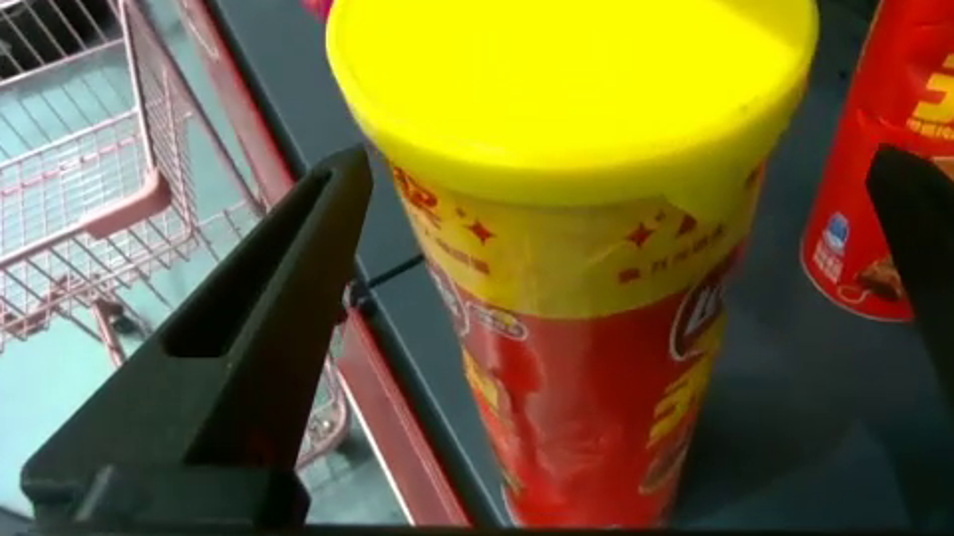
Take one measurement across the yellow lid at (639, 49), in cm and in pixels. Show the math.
Physical span ≈ 6.4 cm
Opposite edges: (326, 33), (809, 59)
Span in pixels = √((809 − 326)² + (59 − 33)²) = 484 px
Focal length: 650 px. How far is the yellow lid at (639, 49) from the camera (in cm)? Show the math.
Distance from the camera = focal length × physical span ÷ span in pixels = 650 × 6.4 ÷ 484 = 8.6 cm
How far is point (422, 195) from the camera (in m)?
0.089
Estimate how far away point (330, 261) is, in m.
0.105
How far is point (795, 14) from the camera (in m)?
0.086
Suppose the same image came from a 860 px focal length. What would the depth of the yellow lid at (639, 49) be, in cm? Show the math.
Distance from the camera = focal length × physical span ÷ span in pixels = 860 × 6.4 ÷ 484 = 11.4 cm
